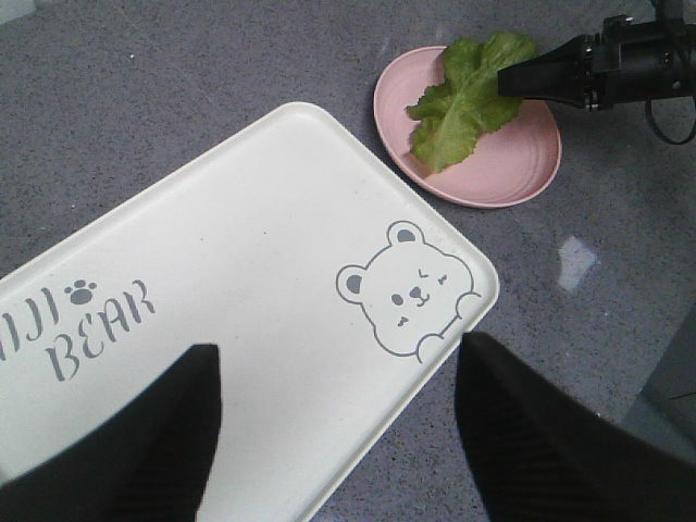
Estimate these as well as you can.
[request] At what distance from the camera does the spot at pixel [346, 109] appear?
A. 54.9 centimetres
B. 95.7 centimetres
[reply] A. 54.9 centimetres
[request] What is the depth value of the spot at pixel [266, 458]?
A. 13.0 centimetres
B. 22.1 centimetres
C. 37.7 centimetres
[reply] C. 37.7 centimetres
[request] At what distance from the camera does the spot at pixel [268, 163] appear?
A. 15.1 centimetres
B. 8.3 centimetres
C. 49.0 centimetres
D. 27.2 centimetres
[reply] C. 49.0 centimetres
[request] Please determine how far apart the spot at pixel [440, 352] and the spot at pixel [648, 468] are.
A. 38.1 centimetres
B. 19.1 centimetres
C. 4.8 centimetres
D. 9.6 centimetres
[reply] A. 38.1 centimetres
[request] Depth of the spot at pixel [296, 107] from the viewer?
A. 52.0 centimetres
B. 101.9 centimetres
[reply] A. 52.0 centimetres
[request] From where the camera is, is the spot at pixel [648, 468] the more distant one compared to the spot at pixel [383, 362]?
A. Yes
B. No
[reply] B. No
